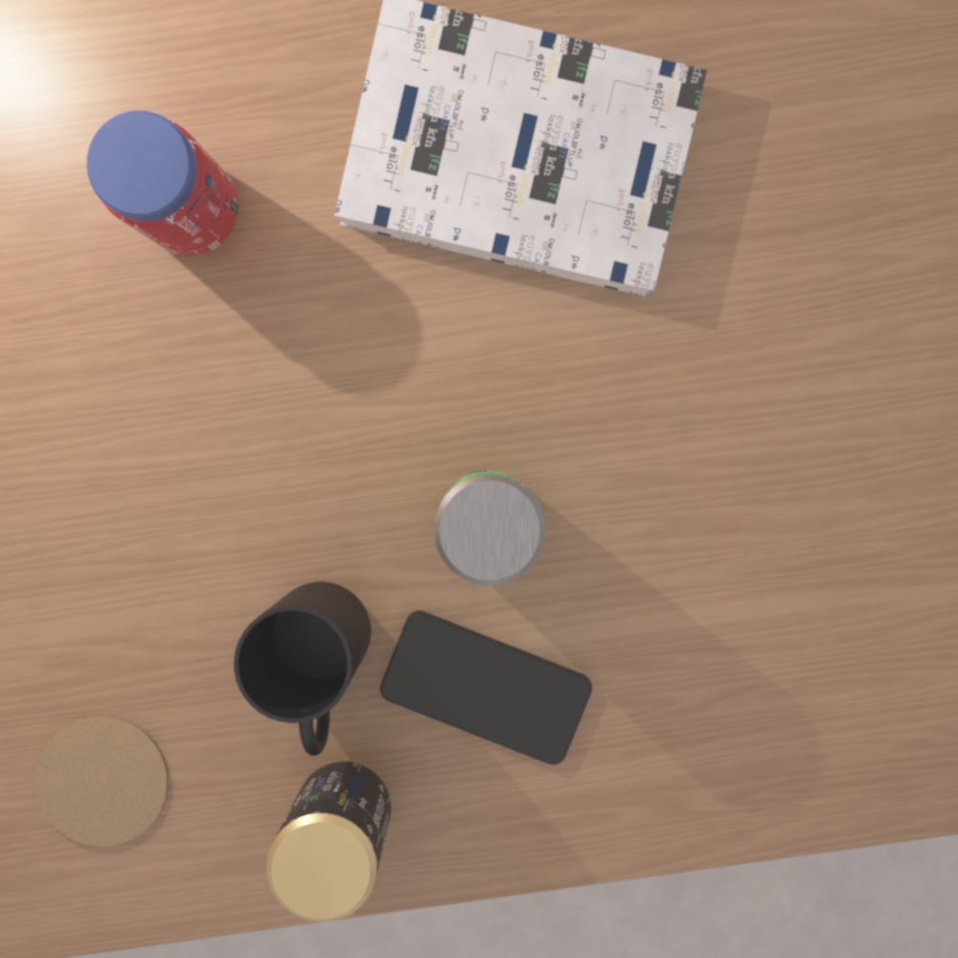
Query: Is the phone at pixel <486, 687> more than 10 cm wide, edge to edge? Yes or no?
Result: no
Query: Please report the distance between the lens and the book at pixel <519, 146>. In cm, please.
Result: 66.6
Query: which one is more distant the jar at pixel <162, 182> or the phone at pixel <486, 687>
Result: phone
